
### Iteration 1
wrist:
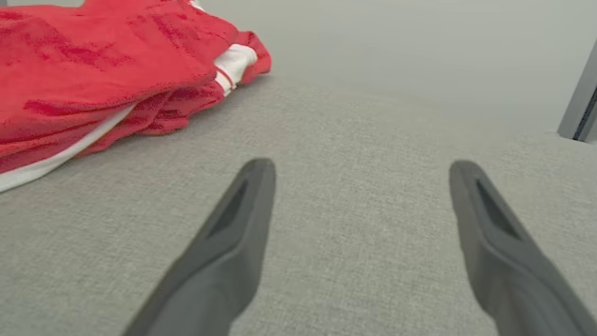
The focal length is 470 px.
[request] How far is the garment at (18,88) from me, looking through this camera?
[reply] Around 12.4 inches.

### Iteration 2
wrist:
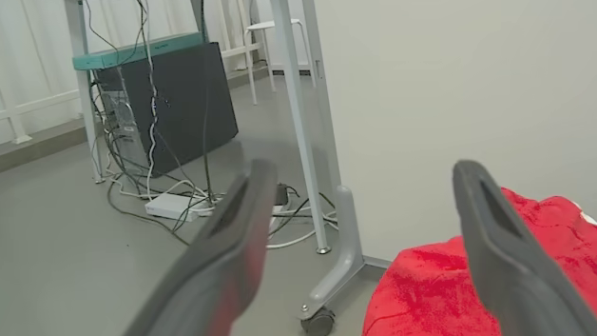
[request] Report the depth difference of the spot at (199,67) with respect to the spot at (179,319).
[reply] Roughly 71.8 inches farther from the camera.
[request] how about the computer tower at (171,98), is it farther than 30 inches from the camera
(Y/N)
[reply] Y
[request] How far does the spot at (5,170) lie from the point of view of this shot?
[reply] 105.9 inches.
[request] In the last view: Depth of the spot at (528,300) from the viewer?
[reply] That's 2.7 inches.
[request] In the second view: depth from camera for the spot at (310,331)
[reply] Depth: 39.1 inches.
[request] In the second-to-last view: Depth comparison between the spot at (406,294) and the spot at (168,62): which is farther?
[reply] The spot at (168,62), I'd say.
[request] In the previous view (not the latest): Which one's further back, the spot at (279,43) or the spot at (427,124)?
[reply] That's the spot at (279,43).
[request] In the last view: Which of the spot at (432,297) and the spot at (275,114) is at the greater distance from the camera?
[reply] Farther: the spot at (275,114)
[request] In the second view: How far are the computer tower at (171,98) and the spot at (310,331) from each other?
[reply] Straight line: 47.2 inches.
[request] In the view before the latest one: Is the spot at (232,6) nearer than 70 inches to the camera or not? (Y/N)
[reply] Y
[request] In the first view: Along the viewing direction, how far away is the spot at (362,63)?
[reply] Close to 29.3 inches.
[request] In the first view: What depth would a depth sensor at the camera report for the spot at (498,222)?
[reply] It's roughly 3.2 inches from the lens.
